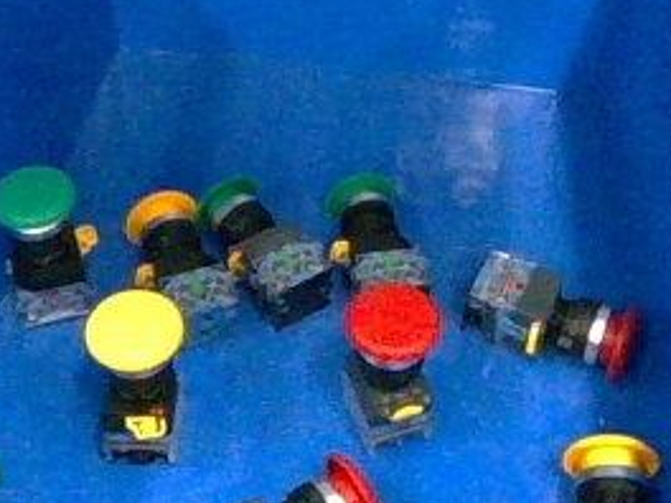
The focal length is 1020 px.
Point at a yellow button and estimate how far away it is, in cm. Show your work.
Position in the image: (135, 331)
Opposite edges: (101, 365), (167, 298)
Size in the image = √((167 - 101)² + (365 - 298)²) = 94 px
True size ≈ 3.9 cm
Depth = focal length × true size / size in the image = 1020 × 3.9 / 94 = 42.3 cm
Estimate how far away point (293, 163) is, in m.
0.612
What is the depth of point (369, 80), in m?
0.681
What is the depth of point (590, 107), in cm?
63.2
